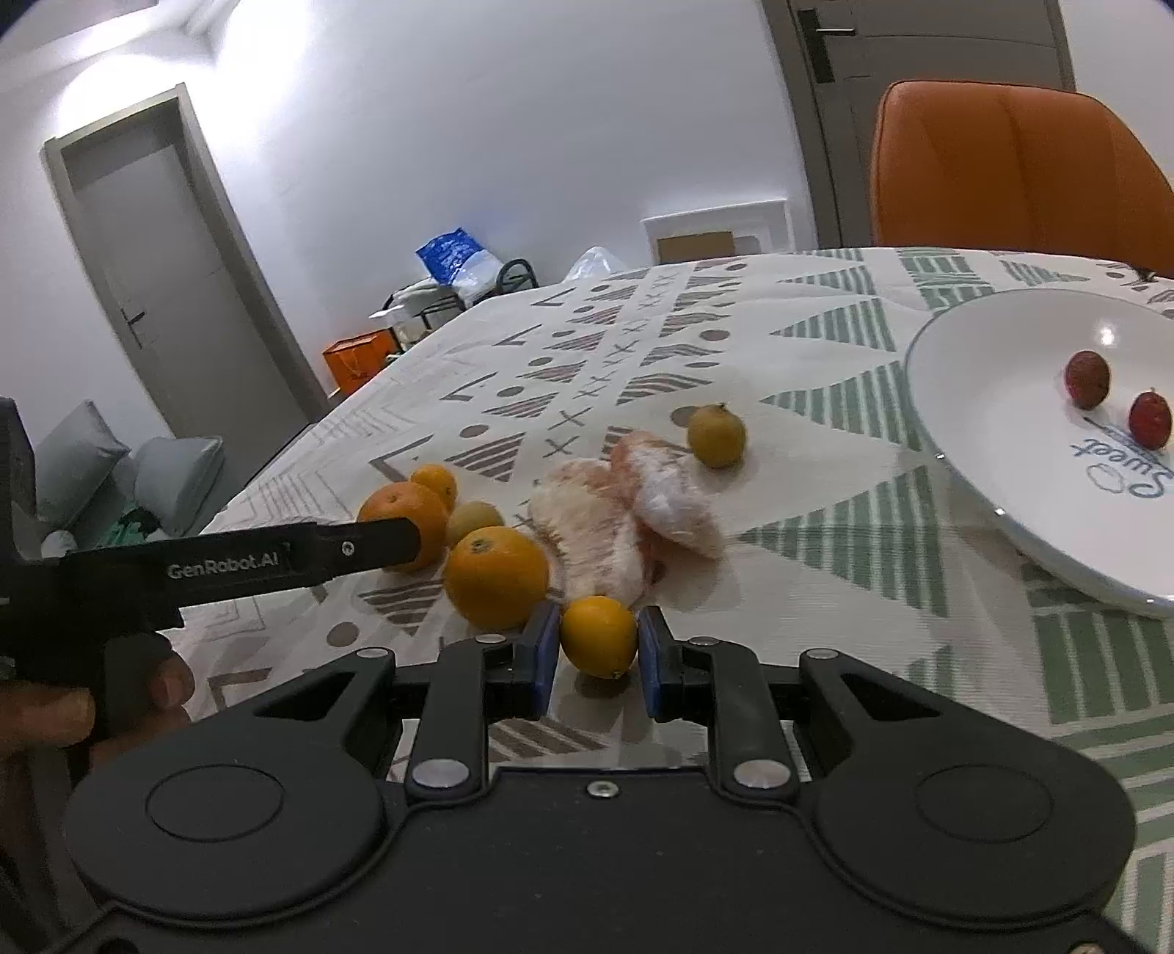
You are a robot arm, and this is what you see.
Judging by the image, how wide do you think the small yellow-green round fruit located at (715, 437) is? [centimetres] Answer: 2.5
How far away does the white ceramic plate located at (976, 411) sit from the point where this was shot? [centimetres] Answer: 18.3
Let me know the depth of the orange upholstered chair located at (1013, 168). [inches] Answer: 17.2
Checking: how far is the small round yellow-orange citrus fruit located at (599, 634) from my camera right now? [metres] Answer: 0.121
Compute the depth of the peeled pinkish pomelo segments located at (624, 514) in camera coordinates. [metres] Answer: 0.196
